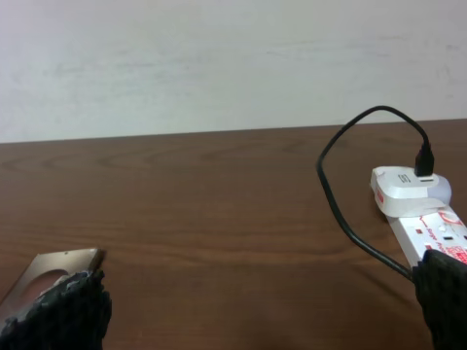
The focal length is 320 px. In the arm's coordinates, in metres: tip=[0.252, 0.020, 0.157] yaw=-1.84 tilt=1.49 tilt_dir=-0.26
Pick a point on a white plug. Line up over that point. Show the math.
White plug: at (410, 195)
Where the gripper would land: below the picture
Gap right in the picture ≈ 0.153 m
Gap up in the picture ≈ 0.199 m
Picture right, in the arm's axes = (cos(yaw), sin(yaw)) = (cos(-1.84), sin(-1.84)) = (-0.266, -0.964)
Picture up, in the arm's axes = (-sin(yaw), cos(yaw)) = (0.964, -0.266)
Move = gap right * picture right + gap up * picture up = 0.153 * (-0.266, -0.964) + 0.199 * (0.964, -0.266) = (0.151, -0.200) m
Target = tip + move = (0.252, 0.020) + (0.151, -0.200) = (0.403, -0.180) m
Length of the move = sqrt(0.151^2 + (-0.200)^2) = 0.251 m
Lined up to begin with (within 0.02 m)? 0.251 >= 0.02, so no
